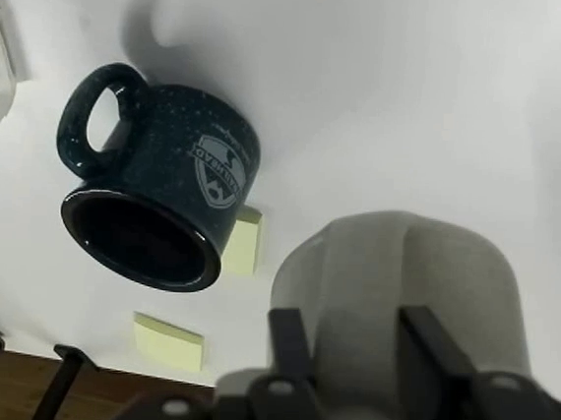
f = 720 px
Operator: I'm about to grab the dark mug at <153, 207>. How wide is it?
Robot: 113 millimetres
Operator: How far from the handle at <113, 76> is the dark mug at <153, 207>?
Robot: 83 millimetres
